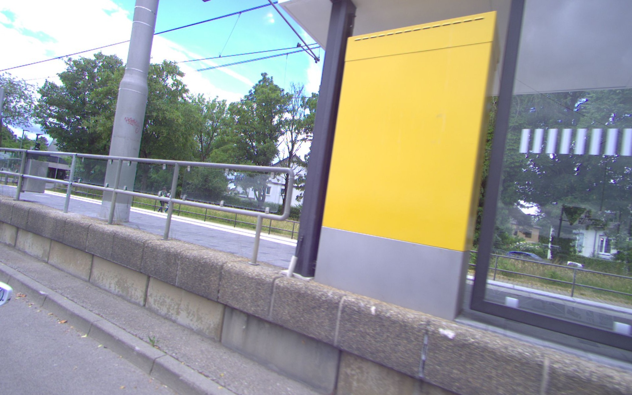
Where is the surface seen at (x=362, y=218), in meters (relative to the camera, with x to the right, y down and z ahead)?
(0.35, 0.09, 2.52)

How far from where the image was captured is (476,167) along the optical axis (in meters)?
2.14

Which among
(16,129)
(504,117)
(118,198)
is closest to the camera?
(504,117)

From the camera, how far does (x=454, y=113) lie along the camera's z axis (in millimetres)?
2226

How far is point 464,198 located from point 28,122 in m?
48.5

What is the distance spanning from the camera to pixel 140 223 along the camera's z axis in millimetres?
5010

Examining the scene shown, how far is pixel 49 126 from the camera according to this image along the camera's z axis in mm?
32554

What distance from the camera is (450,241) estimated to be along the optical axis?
2165 mm

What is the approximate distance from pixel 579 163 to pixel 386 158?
19.7m

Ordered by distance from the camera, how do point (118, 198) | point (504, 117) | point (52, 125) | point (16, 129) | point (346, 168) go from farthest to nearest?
1. point (16, 129)
2. point (52, 125)
3. point (118, 198)
4. point (346, 168)
5. point (504, 117)

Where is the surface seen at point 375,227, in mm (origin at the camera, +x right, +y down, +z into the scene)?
(439, 155, 2457)

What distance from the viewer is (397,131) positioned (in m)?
2.44

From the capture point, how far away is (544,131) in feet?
6.65

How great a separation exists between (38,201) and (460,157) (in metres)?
7.74

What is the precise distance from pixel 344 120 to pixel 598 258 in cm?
4327

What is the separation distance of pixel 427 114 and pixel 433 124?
0.09 meters

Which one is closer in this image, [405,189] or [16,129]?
[405,189]

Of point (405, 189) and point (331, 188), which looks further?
point (331, 188)

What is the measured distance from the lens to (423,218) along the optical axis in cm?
228

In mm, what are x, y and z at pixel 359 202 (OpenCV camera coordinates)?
(333, -32, 2557)

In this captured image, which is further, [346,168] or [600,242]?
[600,242]

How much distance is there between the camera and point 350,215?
8.46 feet

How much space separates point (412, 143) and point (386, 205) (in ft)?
1.56
